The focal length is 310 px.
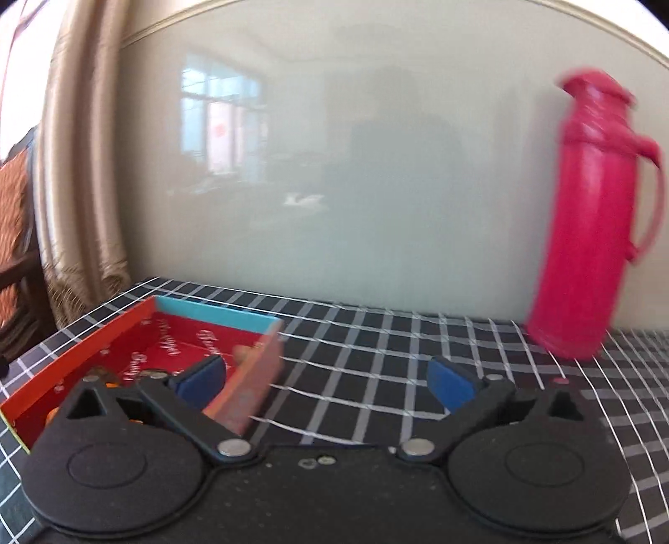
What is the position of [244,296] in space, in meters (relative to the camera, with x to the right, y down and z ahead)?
(-0.132, 0.020, 0.480)

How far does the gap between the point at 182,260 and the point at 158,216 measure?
4.11 inches

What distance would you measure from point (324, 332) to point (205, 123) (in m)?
0.406

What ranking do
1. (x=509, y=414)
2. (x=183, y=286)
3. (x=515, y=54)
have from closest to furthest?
(x=509, y=414)
(x=515, y=54)
(x=183, y=286)

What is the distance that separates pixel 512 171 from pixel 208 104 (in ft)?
1.649

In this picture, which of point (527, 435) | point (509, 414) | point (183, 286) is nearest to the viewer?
point (527, 435)

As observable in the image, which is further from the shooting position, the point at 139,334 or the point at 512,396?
the point at 139,334

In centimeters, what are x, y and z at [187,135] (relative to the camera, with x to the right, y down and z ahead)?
(-25.5, -27.0, 47.5)

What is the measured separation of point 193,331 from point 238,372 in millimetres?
138

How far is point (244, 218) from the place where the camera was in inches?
19.70

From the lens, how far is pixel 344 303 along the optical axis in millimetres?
467

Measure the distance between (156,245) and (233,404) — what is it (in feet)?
1.628

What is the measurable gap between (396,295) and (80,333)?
0.482m

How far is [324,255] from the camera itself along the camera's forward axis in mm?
487

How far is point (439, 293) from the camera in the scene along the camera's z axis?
1.501 ft

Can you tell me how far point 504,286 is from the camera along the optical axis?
42.5 centimetres

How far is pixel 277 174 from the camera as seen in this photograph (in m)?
0.462

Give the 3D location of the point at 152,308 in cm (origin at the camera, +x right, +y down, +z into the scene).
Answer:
(-20.7, 2.8, 32.6)

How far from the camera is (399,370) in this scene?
0.320 metres

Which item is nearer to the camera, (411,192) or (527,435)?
(527,435)

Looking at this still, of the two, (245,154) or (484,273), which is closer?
(484,273)

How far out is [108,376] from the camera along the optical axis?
22.9 centimetres

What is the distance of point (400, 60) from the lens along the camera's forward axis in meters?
0.354
